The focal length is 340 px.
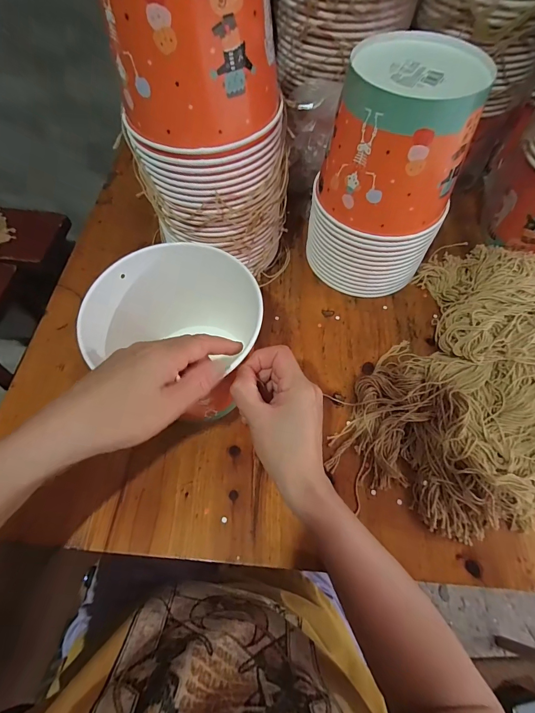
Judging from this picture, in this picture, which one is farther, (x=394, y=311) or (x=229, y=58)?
(x=394, y=311)

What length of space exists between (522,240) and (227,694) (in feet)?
1.95

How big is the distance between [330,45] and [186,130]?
0.23 m

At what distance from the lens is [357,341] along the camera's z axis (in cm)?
45.1

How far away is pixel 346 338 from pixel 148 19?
0.35 m

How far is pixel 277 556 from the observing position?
1.108ft

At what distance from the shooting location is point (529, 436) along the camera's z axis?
1.151 feet

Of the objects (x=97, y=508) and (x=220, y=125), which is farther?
(x=97, y=508)

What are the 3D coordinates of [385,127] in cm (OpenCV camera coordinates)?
(11.1, -21.6, 32.6)

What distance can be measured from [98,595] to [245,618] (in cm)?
25.9

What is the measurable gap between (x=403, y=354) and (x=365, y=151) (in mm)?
235

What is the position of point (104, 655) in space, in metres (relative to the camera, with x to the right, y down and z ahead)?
(-0.121, 0.223, 0.257)

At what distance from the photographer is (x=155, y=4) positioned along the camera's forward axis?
9.56 inches

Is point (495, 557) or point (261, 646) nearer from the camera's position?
point (261, 646)

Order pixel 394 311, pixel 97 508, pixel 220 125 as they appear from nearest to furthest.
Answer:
pixel 220 125 → pixel 97 508 → pixel 394 311

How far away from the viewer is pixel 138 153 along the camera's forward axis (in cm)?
35.5

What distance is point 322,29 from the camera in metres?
0.39

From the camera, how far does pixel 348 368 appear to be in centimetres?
43.3

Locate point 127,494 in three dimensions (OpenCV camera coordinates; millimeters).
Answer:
(-149, 147, 367)

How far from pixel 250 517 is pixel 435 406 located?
23.2 centimetres

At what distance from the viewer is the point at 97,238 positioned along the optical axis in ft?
1.78

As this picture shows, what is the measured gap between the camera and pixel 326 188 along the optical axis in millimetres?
395

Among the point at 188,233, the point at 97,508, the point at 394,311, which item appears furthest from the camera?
the point at 394,311
